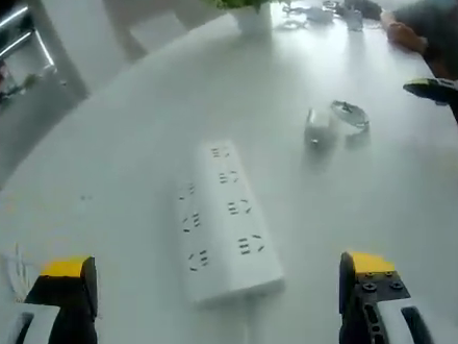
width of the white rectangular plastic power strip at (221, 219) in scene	9.1cm.
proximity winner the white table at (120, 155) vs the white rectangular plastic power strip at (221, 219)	The white rectangular plastic power strip.
